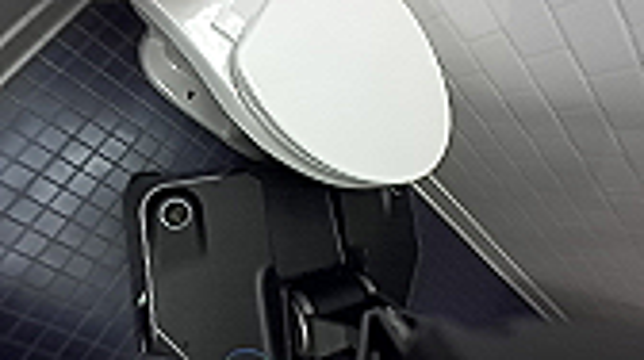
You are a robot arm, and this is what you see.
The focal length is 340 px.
**Question:** Depth to the lid at pixel [343, 90], please.
**Answer:** The camera is 22.4 in from the lid at pixel [343, 90].

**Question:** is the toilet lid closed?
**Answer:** yes, the lid is down.

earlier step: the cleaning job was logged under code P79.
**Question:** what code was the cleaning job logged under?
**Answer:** code P79

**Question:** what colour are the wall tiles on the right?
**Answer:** they're a whitish grey.

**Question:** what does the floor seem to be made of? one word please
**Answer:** tile

